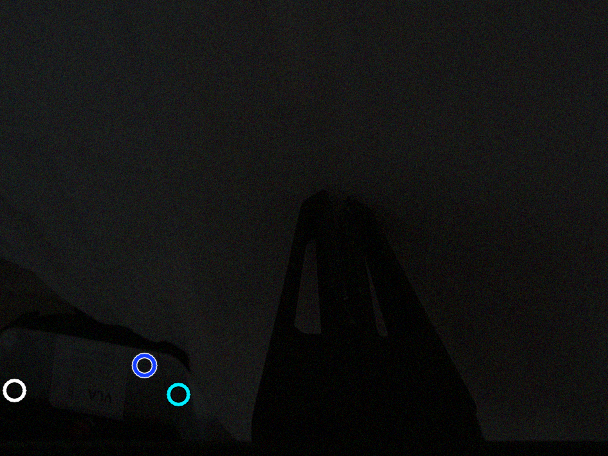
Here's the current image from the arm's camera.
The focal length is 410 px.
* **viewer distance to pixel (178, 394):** 53.6 centimetres
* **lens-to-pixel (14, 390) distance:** 56.8 centimetres
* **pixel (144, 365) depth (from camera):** 54.1 centimetres
